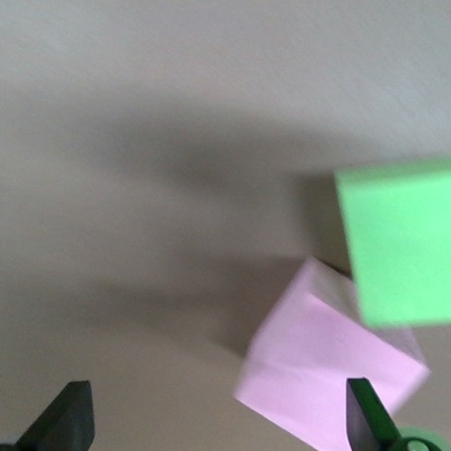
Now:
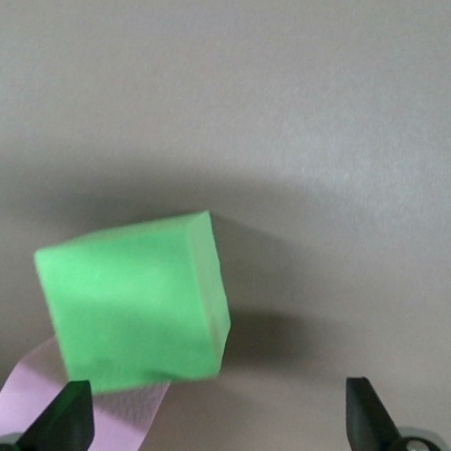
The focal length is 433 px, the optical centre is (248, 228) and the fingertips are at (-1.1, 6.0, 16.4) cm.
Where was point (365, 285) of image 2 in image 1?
out of view
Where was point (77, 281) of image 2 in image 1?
[381, 216]
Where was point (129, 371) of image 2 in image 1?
[427, 306]
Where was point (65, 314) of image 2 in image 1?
[367, 247]
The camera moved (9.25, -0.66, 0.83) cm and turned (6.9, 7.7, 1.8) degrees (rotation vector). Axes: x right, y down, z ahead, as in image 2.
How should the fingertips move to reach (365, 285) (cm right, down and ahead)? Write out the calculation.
Same point in image 1: out of view, so can't triangulate
Estimated depth ≈ 21.3 cm
Right of the camera = (x - centre x) × depth / focal length = (365 - 248) × 21.3 / 433 = 5.8 cm
Down from the camera = (y - centre y) × depth / focal length = (285 - 228) × 21.3 / 433 = 2.8 cm
From the fingertips = (right, down, depth) - fingertips = (5.8, 2.8, 21.3) - (-1.1, 6.0, 16.4) = (6.9, -3.2, 4.9) cm
Between the fingers? no
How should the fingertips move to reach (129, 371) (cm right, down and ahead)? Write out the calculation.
Same point in image 1: (427, 306)
Lens distortion: small
Without the rotation = (427, 306) rotated by (-6.9, -7.7, -1.8) degrees = (369, 352)
Shift in x = 369 - 129 = 240 px
Pixels from centre = 369 - 248 = 121 px
Depth = (focal length × move right - pixels from centre × move ahead) / shift = (433 × 9.25 - 121 × 0.83) / 240 = (4005.25 - 100.43) / 240 = 3904.82 / 240 = 16.3 cm
Right of the camera = (x - centre x) × depth / focal length = (129 - 248) × 16.3 / 433 = -4.5 cm
Down from the camera = (y - centre y) × depth / focal length = (371 - 228) × 16.3 / 433 = 5.4 cm
From the fingertips = (right, down, depth) - fingertips = (-4.5, 5.4, 16.3) - (-1.1, 6.0, 16.4) = (-3.4, -0.6, -0.1) cm
Between the fingers? maybe
